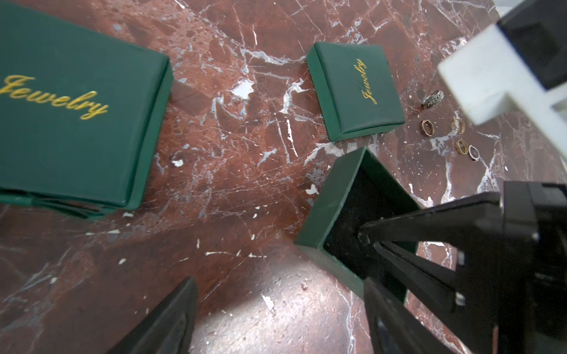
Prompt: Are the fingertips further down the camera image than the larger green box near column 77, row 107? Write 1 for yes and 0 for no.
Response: 1

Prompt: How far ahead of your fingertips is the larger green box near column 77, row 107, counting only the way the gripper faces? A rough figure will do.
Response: 4 cm

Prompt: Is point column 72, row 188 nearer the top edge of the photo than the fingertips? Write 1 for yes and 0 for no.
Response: 1

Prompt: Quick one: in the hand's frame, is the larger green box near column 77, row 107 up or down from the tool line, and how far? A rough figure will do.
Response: Up 7 cm

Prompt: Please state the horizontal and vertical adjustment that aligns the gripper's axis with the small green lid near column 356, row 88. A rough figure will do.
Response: Right 7 cm and up 7 cm

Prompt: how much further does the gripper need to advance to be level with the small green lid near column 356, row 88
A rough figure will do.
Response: 14 cm

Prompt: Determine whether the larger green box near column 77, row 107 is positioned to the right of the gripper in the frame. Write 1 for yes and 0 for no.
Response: 0

